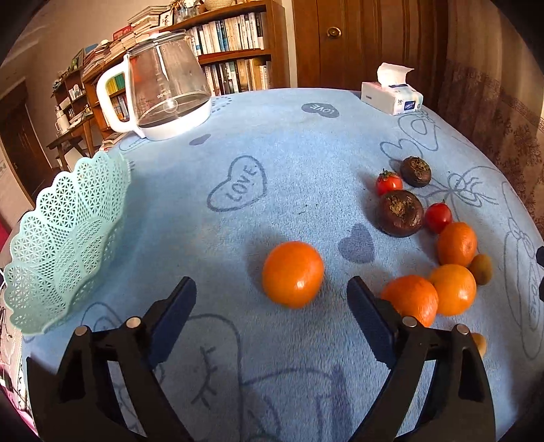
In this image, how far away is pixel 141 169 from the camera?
24.3 cm

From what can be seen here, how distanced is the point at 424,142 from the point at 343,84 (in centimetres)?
91.2

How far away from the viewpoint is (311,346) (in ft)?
0.356

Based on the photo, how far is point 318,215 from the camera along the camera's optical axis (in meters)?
0.174

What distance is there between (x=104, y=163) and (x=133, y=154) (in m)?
0.111

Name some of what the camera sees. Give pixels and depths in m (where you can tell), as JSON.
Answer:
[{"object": "lone round orange fruit", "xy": [293, 273], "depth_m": 0.111}, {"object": "mint lattice plastic basket", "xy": [64, 238]}]

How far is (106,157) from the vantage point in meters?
0.176

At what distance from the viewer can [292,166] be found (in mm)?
219

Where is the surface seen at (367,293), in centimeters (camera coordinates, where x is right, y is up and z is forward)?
(4.7, -3.5, 9.0)

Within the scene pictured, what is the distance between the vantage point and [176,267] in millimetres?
150

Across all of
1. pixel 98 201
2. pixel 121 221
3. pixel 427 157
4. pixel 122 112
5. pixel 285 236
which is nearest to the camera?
pixel 121 221

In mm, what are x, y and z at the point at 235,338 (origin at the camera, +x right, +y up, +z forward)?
(-21, -72, 114)

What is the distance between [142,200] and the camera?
0.204 metres

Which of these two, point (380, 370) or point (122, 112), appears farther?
point (122, 112)

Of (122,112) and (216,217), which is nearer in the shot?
(216,217)

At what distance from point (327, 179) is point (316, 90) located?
32.6 centimetres

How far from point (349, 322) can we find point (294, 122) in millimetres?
278

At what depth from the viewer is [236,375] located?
0.098 metres
